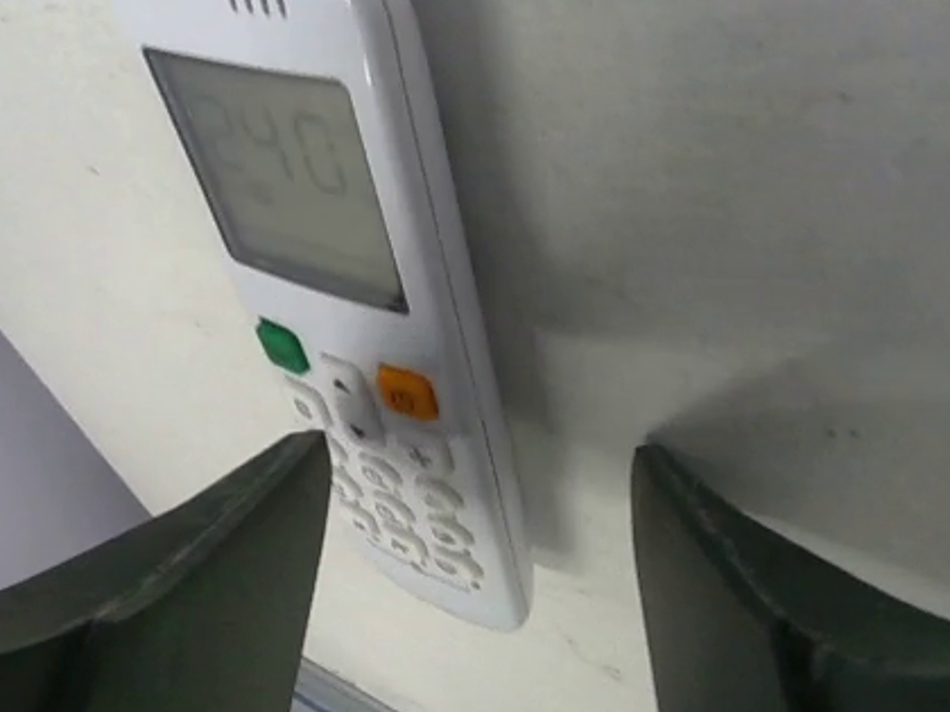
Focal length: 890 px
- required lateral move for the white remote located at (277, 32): Left
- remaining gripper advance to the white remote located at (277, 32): 1.3 cm
